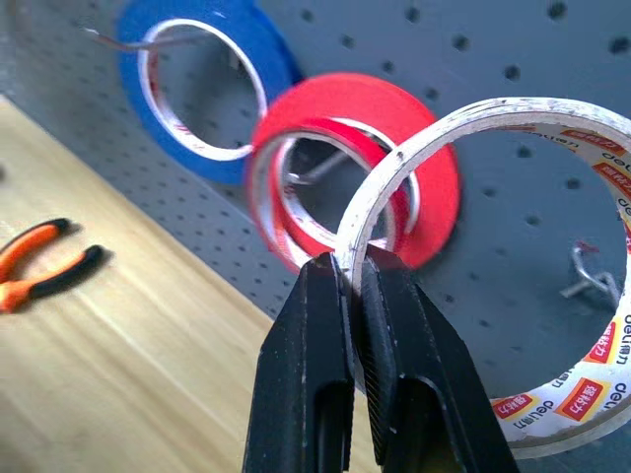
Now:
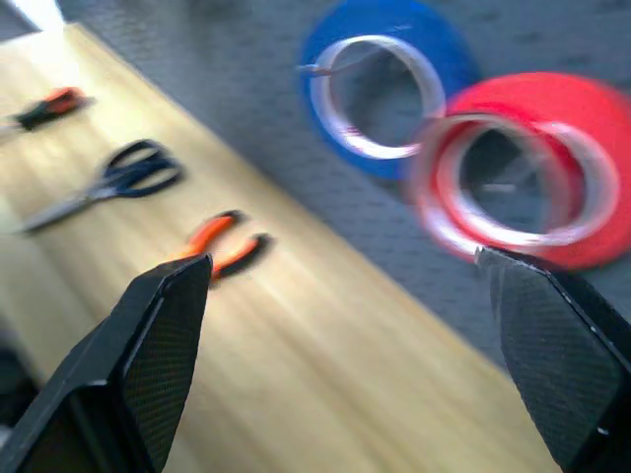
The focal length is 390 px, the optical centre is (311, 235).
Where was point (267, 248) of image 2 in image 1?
[100, 262]
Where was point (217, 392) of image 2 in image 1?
[15, 444]
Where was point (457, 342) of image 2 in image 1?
hidden
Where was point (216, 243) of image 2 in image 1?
[34, 259]
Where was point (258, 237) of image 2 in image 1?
[90, 251]
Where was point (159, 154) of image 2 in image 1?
out of view
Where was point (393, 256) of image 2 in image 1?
[243, 269]
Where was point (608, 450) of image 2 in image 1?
on the gripper
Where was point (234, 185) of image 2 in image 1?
[65, 192]
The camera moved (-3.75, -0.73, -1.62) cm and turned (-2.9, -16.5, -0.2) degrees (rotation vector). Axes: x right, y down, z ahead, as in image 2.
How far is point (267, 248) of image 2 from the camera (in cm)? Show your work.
In image 1: (100, 262)
Lens distortion: small
Corrected for the turn = (100, 262) rotated by (2.9, 16.5, 0.2) degrees = (229, 240)
Parallax in x = 229 - 267 = -38 px
Pixels from centre = 229 - 311 = -82 px
Depth = (focal length * move right - pixels from centre * move ahead) / parallax = (390 * (-3.75) - (-82) * (-1.62)) / (-38) = (-1462.5 - 132.84) / (-38) = -1595.34 / (-38) = 42.0 cm
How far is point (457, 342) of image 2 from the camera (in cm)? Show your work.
In image 1: hidden, so can't triangulate
Depth: about 36.8 cm
